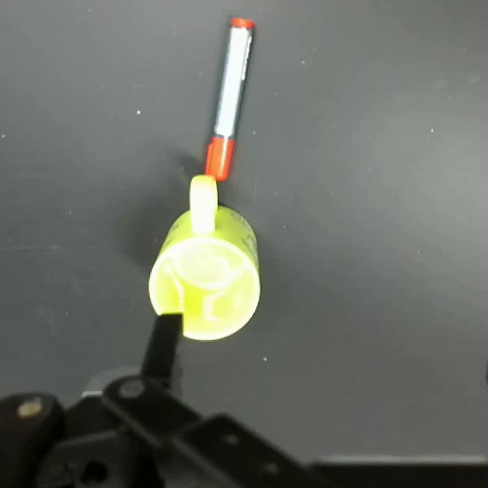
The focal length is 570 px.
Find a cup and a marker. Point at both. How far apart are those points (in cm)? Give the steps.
Cup: pixel (205, 269), depth ≈ 44.2 cm
Marker: pixel (240, 36), depth ≈ 44.6 cm
Difference in the image plane ≈ 18.5 cm
Depth difference = 44.6 − 44.2 = 0.4 cm
Total distance = √(difference in the image plane² + depth difference²) = √(18.5² + 0.4²) = 18.5 cm
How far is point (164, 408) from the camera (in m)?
0.11
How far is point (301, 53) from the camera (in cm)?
46.6
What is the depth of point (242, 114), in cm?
48.5
